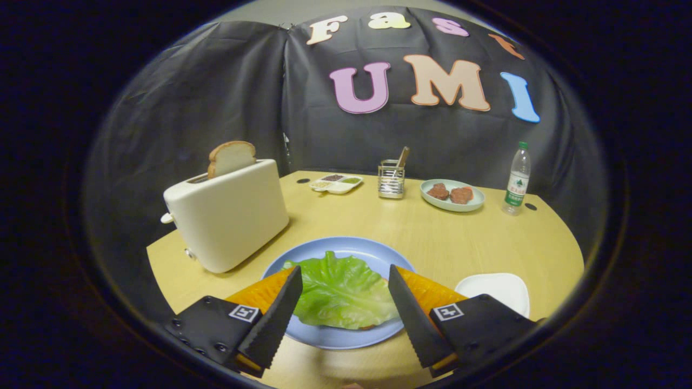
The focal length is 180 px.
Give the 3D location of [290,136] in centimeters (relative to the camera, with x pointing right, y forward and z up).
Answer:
(-34.7, 90.1, 41.9)

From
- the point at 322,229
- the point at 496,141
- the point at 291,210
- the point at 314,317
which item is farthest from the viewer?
the point at 496,141

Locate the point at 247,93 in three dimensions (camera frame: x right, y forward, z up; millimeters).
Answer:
(-526, 619, 629)

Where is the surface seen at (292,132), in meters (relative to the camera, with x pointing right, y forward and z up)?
(-0.333, 0.890, 0.448)

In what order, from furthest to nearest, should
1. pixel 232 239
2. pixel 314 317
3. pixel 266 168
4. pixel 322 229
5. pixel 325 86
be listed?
pixel 325 86 → pixel 322 229 → pixel 266 168 → pixel 232 239 → pixel 314 317

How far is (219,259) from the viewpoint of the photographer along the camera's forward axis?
8.52 inches

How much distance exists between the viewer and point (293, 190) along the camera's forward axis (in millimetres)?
652

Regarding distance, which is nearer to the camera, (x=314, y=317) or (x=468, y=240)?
(x=314, y=317)

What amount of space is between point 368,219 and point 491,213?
35.2cm

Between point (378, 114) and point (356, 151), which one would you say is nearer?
point (378, 114)

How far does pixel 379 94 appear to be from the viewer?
69.0 cm

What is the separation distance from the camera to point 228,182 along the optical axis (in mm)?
219

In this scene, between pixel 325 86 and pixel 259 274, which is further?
pixel 325 86

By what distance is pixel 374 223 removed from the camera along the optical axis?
15.81 inches

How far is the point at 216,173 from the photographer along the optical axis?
0.705 ft

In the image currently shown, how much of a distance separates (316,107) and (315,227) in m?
0.778

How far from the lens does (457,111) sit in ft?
1.910

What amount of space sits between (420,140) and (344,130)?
0.384 m

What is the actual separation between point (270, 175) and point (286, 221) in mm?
130

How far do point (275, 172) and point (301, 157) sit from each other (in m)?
0.690

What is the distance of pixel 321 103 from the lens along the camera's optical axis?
2.634 ft

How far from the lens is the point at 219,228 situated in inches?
8.44

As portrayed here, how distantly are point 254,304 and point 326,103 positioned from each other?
98.5 cm
